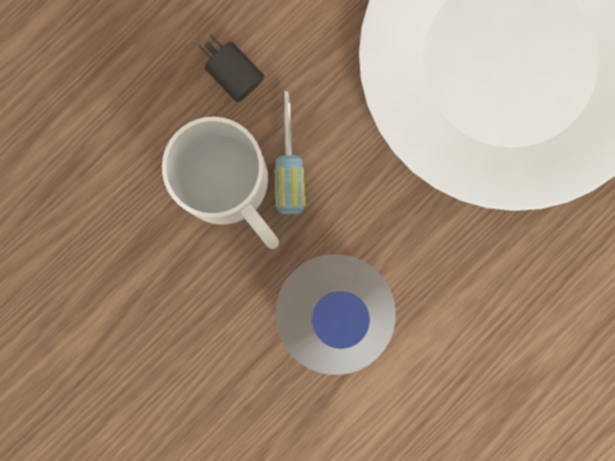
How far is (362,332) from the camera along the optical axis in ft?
1.725

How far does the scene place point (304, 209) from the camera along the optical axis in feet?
2.728

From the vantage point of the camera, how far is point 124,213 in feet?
2.729

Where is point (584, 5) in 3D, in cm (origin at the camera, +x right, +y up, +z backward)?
(22.8, 18.5, -83.5)

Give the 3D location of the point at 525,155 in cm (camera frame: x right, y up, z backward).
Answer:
(17.7, 6.1, -82.7)

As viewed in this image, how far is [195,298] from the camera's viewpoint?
828 millimetres

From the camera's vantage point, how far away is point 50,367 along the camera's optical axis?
2.706ft

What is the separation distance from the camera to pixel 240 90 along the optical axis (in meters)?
0.812

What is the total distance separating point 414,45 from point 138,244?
27.8 centimetres

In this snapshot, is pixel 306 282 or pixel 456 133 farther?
pixel 456 133

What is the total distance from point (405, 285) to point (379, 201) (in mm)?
72

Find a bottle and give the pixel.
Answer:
[335,314]

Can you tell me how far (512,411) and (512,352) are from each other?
0.047 metres

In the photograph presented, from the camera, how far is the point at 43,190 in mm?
833

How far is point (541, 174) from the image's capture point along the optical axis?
82.0 centimetres

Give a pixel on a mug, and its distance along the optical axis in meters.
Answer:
(218,174), 0.829 meters

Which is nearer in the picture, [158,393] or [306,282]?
[306,282]

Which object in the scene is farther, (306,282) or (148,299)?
(148,299)

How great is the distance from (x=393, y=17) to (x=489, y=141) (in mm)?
128
